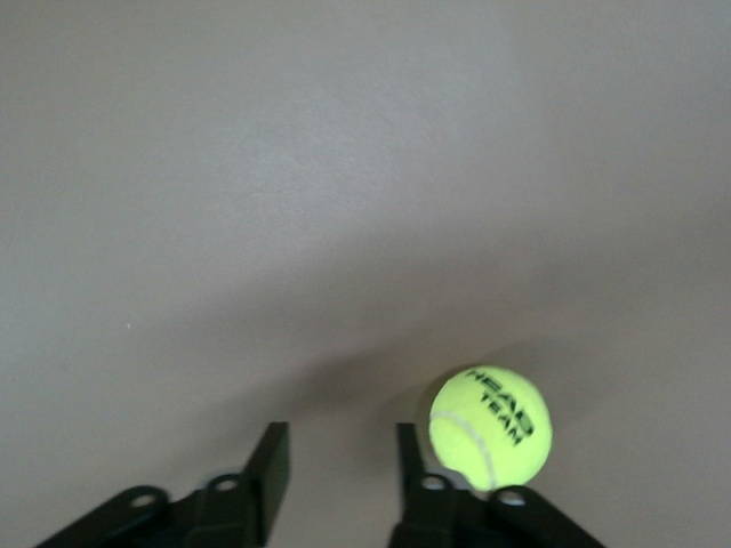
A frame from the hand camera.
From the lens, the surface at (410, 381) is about 0.274 m away.
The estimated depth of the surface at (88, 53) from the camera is 0.236 m.
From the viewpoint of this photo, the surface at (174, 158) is 0.247 m away.
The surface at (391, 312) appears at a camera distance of 0.267 m.
